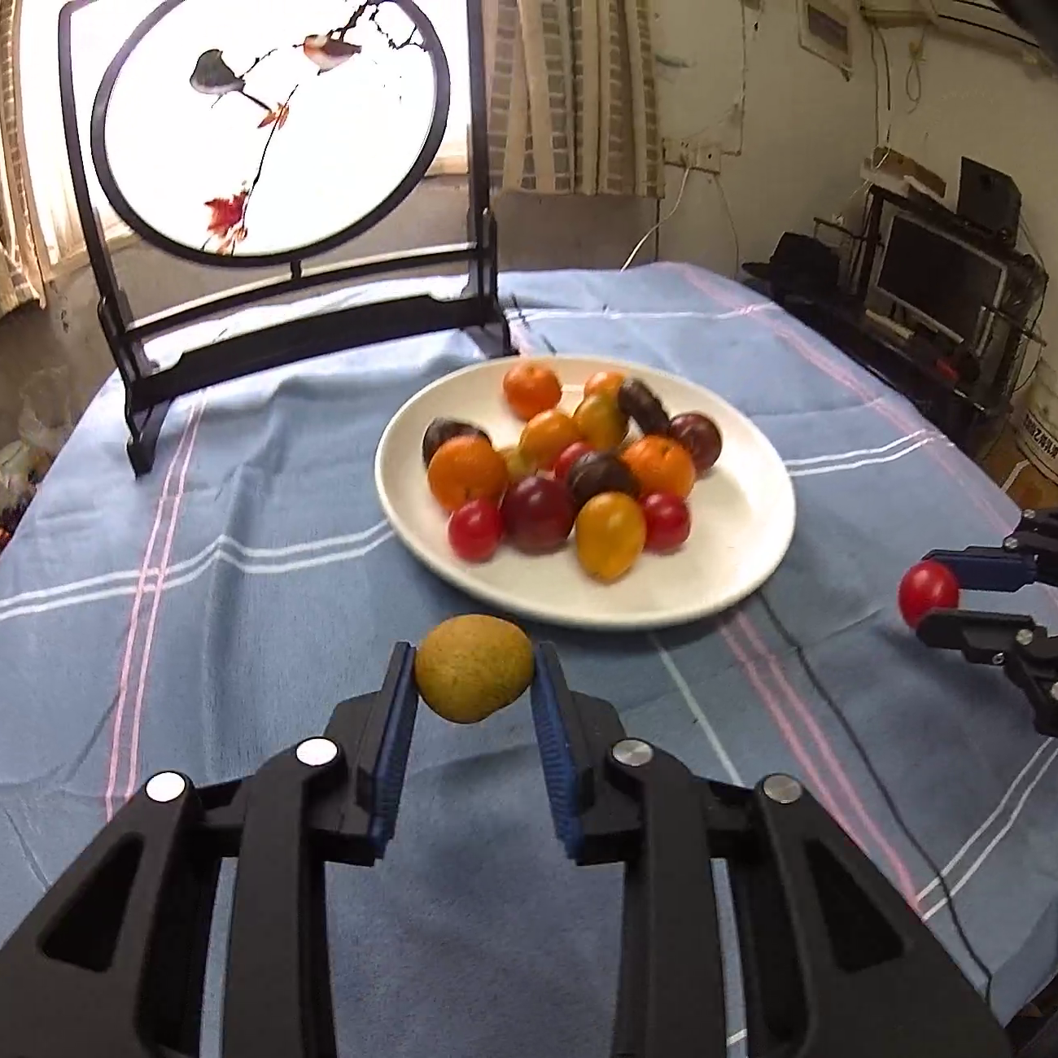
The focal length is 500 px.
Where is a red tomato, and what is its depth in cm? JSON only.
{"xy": [477, 523], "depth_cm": 24.9}
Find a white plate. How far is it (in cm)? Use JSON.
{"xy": [744, 504], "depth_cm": 28.1}
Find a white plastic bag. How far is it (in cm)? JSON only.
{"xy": [52, 424], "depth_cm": 88.3}
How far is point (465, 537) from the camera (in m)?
0.248
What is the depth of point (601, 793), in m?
0.073
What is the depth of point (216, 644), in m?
0.224
